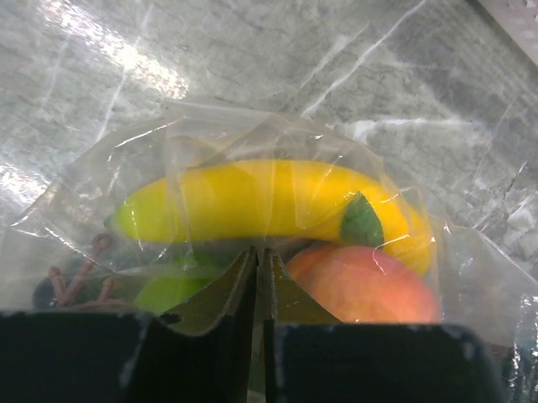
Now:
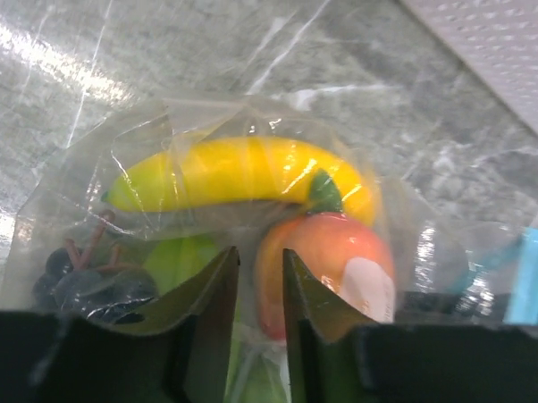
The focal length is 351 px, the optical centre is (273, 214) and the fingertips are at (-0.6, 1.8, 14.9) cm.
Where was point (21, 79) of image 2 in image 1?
[42, 93]
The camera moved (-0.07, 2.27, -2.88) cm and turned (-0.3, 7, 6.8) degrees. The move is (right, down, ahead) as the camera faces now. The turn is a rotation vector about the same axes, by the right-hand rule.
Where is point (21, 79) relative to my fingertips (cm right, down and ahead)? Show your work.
In image 1: (42, 93)
Lens distortion: small
Corrected for the turn = (42, 93) rotated by (0.3, -7, -6.8) degrees = (-40, 113)
Disparity in x = -40 - 21 = -61 px
Pixels from centre = -40 - 273 = -313 px
Depth = (focal length * move right - pixels from centre * move ahead) / disparity = (351 * (-0.07) - (-313) * (-2.88)) / (-61) = (-24.57 - 901.44) / (-61) = -926.01 / (-61) = 15.2 cm
Right of the camera ~ -11.1 cm
Down from the camera ~ -5.9 cm
From the fingertips = (right, down, depth) - fingertips = (-11.1, -5.9, 15.2) - (-0.6, 1.8, 14.9) = (-10.5, -7.7, 0.3) cm
If I closed now, would that point be between the fingertips? no
